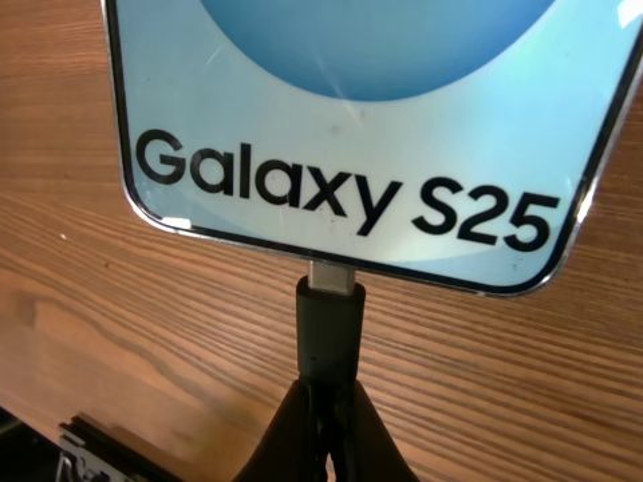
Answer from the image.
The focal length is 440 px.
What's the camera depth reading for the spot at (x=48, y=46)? The spot at (x=48, y=46) has a depth from the camera of 15.1 inches.
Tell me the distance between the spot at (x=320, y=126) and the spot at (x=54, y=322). From the spot at (x=320, y=126) to the spot at (x=54, y=322) it is 19.2 inches.
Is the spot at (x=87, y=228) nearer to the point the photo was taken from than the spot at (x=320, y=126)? no
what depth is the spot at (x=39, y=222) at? The depth at the spot at (x=39, y=222) is 17.1 inches.
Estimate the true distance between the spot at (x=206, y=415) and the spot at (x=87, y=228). Between the spot at (x=206, y=415) and the spot at (x=87, y=228), the distance is 7.8 inches.
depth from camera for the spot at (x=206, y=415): The depth of the spot at (x=206, y=415) is 14.0 inches.
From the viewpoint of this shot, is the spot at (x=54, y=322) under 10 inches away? no
